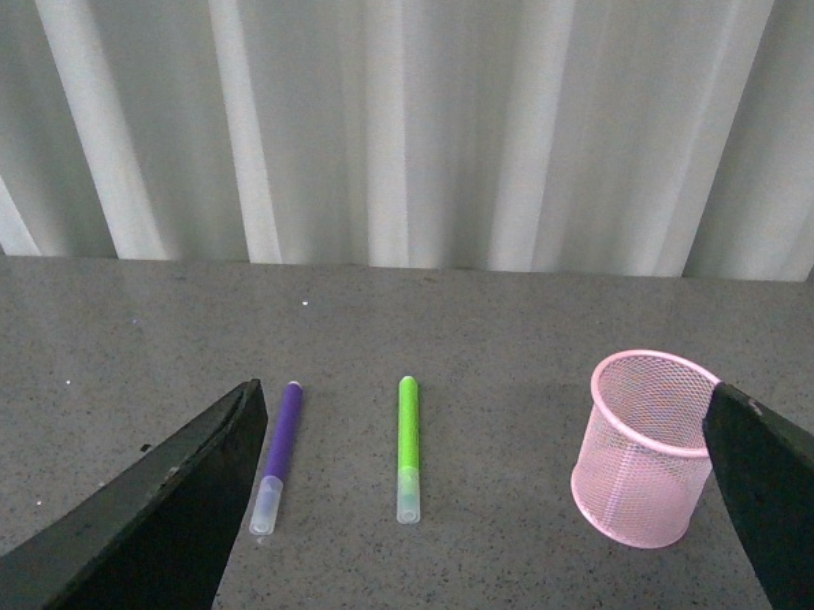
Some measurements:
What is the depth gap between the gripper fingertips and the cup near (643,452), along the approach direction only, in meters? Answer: Approximately 0.146 meters.
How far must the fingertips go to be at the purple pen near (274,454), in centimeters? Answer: It measures 34.0 centimeters.
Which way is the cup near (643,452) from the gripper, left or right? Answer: The answer is right.
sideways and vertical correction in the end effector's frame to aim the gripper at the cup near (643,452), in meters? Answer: The gripper should go 0.114 meters to the right and 0.168 meters down.
